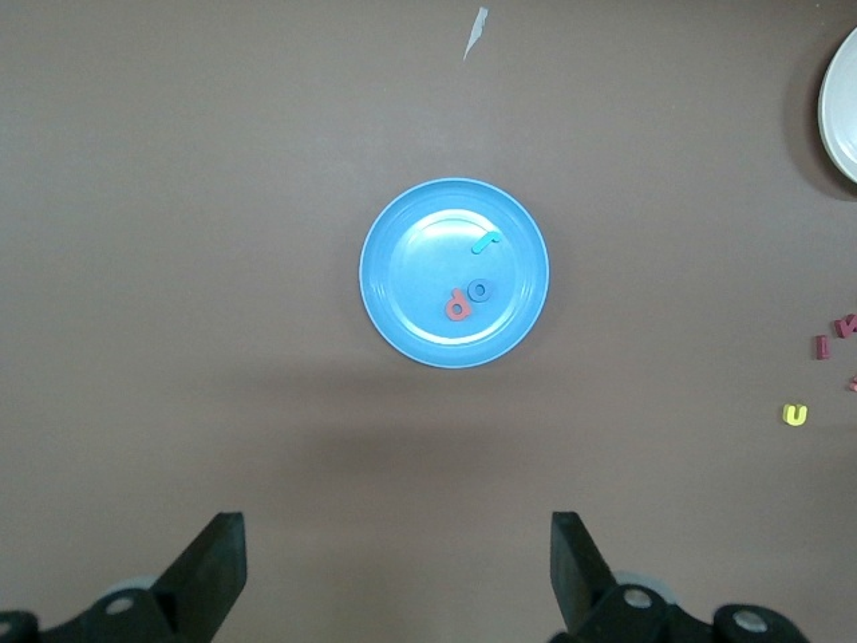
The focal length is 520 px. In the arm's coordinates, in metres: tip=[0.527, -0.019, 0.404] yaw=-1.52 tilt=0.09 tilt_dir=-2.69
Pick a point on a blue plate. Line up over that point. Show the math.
Blue plate: at (453, 260)
Where the gripper would land: (409, 321)
Offset right in the picture ≈ 0.048 m
Offset up in the picture ≈ 0.064 m
Picture right, in the arm's axes = (cos(yaw), sin(yaw)) = (cos(-1.52), sin(-1.52)) = (0.051, -0.999)
Picture up, in the arm's axes = (-sin(yaw), cos(yaw)) = (0.999, 0.051)
Move = offset right × picture right + offset up × picture up = 0.048 × (0.051, -0.999) + 0.064 × (0.999, 0.051) = (0.066, -0.045) m
Target = tip + move = (0.527, -0.019) + (0.066, -0.045) = (0.593, -0.064) m
Distance to move = √(0.066² + (-0.045)²) = 0.080 m
Lined up before the move (within 0.02 m)? 0.080 ≥ 0.02, so no
